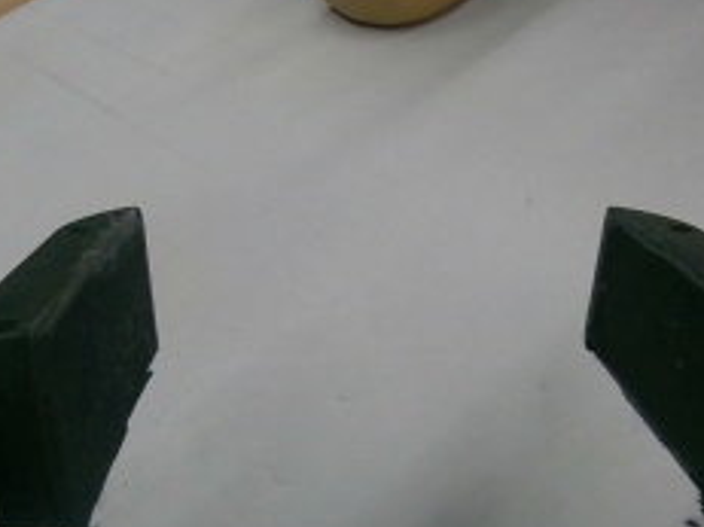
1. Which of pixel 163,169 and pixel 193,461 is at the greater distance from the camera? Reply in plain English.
Pixel 163,169, by depth.
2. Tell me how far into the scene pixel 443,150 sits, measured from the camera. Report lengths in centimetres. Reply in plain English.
It's 21.2 centimetres away.
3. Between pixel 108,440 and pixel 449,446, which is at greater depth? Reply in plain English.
That's pixel 449,446.
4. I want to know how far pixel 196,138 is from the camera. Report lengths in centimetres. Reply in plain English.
I'd estimate 24.4 centimetres.
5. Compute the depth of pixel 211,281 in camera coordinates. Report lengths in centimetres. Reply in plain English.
The camera is 19.0 centimetres from pixel 211,281.
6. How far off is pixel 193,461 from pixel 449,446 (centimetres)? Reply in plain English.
Around 5.9 centimetres.
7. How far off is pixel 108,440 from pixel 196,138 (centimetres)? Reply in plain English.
It comes to 17.1 centimetres.
